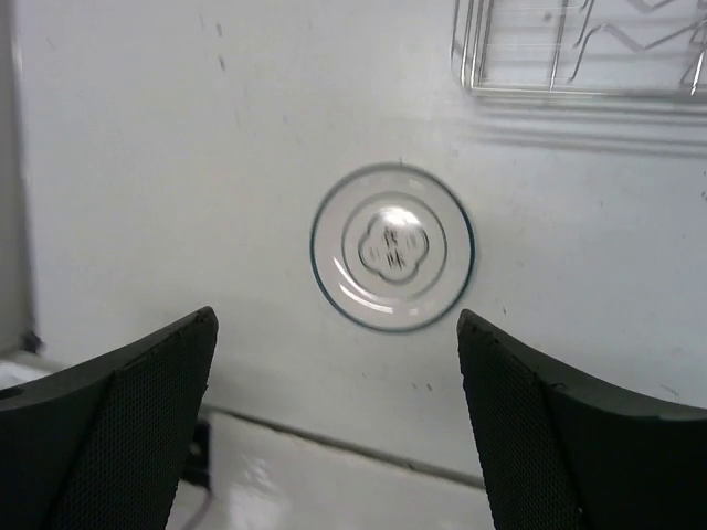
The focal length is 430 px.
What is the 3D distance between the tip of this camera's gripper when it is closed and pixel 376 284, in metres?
0.342

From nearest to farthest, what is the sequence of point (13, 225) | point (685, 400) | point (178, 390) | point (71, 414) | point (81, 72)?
1. point (71, 414)
2. point (178, 390)
3. point (685, 400)
4. point (81, 72)
5. point (13, 225)

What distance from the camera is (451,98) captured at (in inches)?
17.04

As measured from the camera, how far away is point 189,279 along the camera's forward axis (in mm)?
579

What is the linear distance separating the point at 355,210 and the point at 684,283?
325 mm

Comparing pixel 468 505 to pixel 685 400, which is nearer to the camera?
pixel 685 400

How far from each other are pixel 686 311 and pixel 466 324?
0.373m

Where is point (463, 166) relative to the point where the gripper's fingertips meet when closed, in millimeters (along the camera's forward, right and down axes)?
(290, 118, -124)

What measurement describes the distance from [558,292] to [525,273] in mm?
36

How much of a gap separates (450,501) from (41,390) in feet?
1.686

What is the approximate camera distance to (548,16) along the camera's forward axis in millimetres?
394

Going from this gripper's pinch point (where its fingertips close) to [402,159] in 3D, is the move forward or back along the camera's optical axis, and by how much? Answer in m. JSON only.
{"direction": "forward", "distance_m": 0.309}

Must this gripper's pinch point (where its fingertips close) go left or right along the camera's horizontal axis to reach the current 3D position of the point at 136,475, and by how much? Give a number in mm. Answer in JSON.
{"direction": "left", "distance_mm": 42}

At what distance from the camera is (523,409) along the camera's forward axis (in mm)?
92

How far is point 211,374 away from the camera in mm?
591

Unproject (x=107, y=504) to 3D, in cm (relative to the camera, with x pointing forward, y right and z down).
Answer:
(8.5, -4.9, 4.6)

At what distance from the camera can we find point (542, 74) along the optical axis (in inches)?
15.85

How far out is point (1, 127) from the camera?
2.181 feet

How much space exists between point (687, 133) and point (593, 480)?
0.428 m

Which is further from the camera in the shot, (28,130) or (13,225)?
(13,225)

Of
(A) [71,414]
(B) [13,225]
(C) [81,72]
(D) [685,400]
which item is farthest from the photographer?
(B) [13,225]

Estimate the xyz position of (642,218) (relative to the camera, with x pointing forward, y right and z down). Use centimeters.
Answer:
(39.4, 26.6, -4.9)

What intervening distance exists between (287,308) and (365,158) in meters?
0.203

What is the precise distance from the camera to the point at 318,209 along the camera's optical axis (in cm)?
49.9

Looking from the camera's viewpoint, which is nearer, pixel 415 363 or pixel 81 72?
pixel 415 363

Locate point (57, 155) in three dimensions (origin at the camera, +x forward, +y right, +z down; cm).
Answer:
(62.3, -43.1, -17.0)

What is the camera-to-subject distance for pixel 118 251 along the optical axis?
0.613 meters
